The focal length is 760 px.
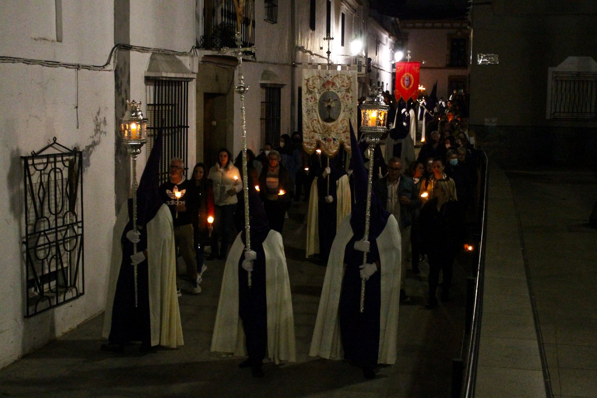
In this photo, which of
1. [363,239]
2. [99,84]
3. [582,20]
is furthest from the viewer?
[582,20]

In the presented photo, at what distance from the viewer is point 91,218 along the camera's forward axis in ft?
28.7

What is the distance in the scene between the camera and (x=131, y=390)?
21.8ft

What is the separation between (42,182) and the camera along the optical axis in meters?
7.73

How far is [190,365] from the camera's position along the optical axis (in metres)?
7.36

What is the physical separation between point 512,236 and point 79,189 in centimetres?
577

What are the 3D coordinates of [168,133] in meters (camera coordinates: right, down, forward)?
(-2.01, -1.01, 11.77)

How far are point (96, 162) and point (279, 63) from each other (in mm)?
10682

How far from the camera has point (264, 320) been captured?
7051 mm

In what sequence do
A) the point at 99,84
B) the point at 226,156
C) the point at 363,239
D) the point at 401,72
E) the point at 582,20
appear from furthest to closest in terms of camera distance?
the point at 401,72 → the point at 582,20 → the point at 226,156 → the point at 99,84 → the point at 363,239

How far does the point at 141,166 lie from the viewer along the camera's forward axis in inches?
421

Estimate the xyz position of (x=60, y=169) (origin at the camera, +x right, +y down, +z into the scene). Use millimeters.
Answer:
(-2529, -311, 8070)

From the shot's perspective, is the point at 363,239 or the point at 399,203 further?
the point at 399,203

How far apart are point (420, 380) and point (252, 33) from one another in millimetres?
10277

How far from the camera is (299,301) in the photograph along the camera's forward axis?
9.76 metres

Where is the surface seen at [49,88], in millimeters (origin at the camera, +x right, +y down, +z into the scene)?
(-2557, -1139, 7816)

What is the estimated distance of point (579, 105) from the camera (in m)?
19.1

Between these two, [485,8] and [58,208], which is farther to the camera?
[485,8]

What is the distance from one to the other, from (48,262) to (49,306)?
0.46 m

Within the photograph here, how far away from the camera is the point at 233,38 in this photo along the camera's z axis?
44.3ft

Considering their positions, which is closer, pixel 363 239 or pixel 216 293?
pixel 363 239

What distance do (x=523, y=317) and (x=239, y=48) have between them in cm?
373

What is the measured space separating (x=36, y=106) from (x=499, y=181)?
10.2 m
